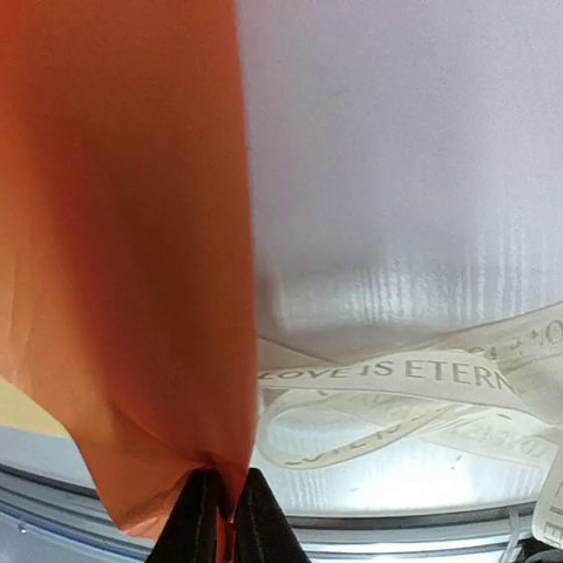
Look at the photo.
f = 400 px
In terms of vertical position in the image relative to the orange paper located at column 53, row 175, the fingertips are further down.
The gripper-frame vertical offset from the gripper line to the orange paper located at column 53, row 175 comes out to 0.06 m up.
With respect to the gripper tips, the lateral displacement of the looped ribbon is 0.11 m right.
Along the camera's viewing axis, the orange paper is 0.14 m out.
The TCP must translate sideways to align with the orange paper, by 0.07 m left.
